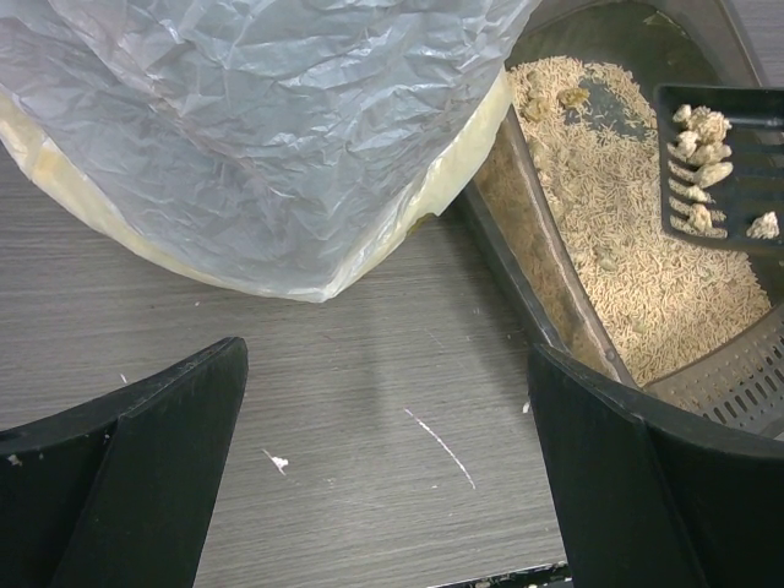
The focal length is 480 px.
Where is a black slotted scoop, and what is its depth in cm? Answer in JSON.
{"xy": [750, 192], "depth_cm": 28.3}
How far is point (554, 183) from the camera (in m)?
0.388
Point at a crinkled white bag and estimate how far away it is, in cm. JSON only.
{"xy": [260, 146], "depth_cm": 13.5}
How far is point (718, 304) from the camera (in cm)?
41.2
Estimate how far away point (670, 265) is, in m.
0.410
